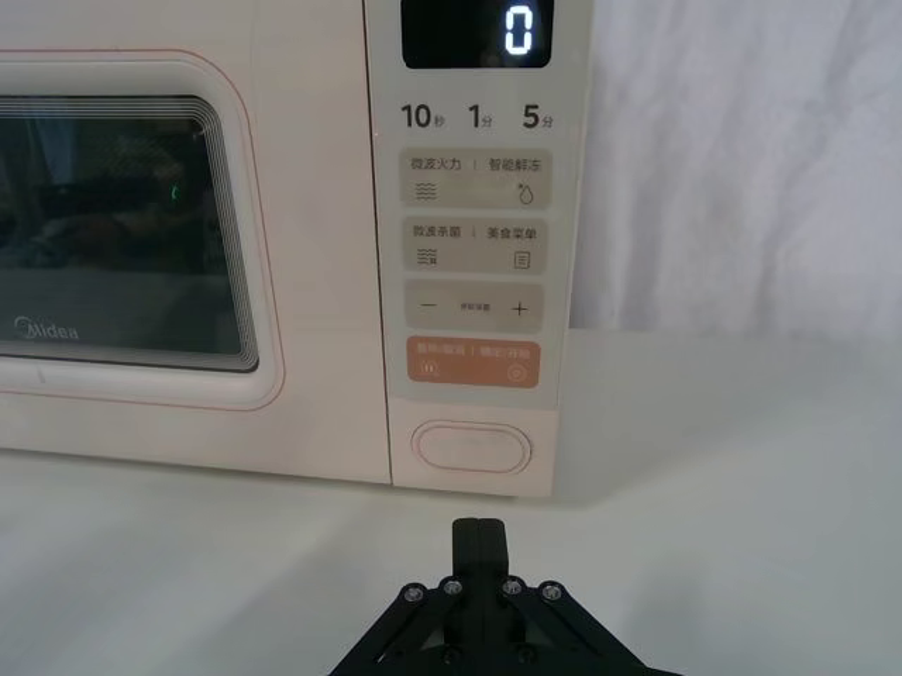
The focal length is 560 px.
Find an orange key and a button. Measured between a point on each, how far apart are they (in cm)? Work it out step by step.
Orange key: pixel (472, 362), depth ≈ 24.4 cm
Button: pixel (472, 448), depth ≈ 26.5 cm
Difference in the image plane ≈ 4.2 cm
Depth difference = 26.5 − 24.4 = 2.1 cm
Total distance = √(difference in the image plane² + depth difference²) = √(4.2² + 2.1²) = 4.7 cm
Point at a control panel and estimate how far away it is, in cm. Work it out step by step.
Position in the image: (472, 268)
Edges: (379, 247), (574, 247)
Size in the image = 574 − 379 = 195 px
Actual size ≈ 7.8 cm
Distance from the camera = focal length × actual size / size in the image = 560 × 7.8 / 195 = 22.4 cm
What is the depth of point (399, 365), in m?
0.250
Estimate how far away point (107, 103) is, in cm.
22.2
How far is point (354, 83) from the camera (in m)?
0.203
